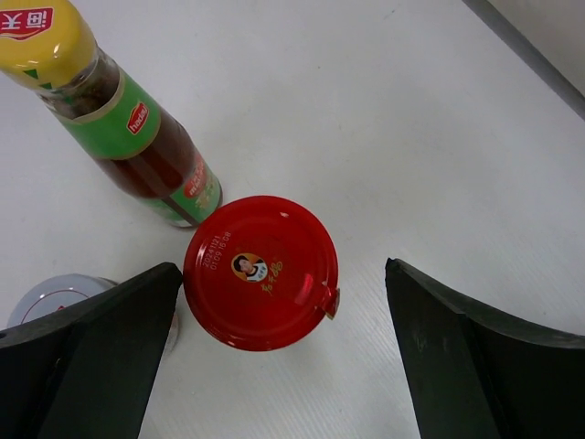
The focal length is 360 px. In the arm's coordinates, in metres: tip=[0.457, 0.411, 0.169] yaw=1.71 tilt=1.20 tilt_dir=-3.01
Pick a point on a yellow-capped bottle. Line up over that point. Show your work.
Yellow-capped bottle: at (51, 55)
Spot straight below the gripper: (281, 268)
Error right in the image ~ -0.073 m
Error up in the image ~ 0.061 m
Image right, in the arm's axes = (cos(yaw), sin(yaw)) = (cos(1.71), sin(1.71)) = (-0.139, 0.990)
Image up, in the arm's axes = (-sin(yaw), cos(yaw)) = (-0.990, -0.139)
Move = error right * image right + error up * image up = -0.073 * (-0.139, 0.990) + 0.061 * (-0.990, -0.139) = (-0.050, -0.081) m
Goal = tip + move = (0.457, 0.411) + (-0.050, -0.081) = (0.407, 0.330) m
Distance to move = sqrt((-0.050)**2 + (-0.081)**2) = 0.095 m
Already lined up (within 0.02 m)? 0.095 >= 0.02, so no
